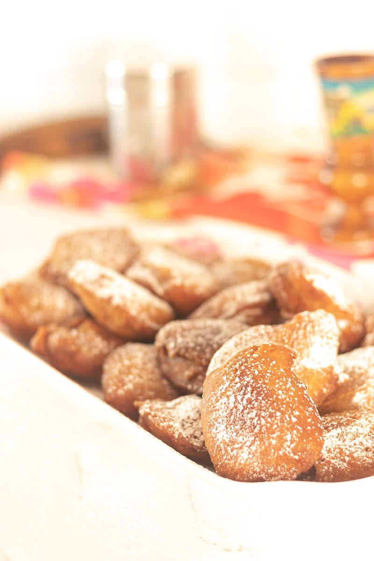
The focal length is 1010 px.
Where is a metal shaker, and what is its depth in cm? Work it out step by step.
Location: (150, 118)
Edge pixels: (149, 181), (151, 64)
Apparent size = sqrt((151 - 149)**2 + (181 - 64)**2) = 117 px
Real size ~ 9.2 cm
Depth = focal length * real size / apparent size = 1010 * 9.2 / 117 = 79.4 cm
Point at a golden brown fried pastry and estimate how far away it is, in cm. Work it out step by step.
Location: (259, 417)
Edge pixels: (244, 348), (274, 479)
Apparent size = sqrt((274 - 244)**2 + (479 - 348)**2) = 134 px
Real size ~ 6.0 cm
Depth = focal length * real size / apparent size = 1010 * 6.0 / 134 = 45.2 cm
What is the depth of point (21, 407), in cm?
49.1
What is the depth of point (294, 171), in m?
0.819
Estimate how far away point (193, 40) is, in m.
0.908
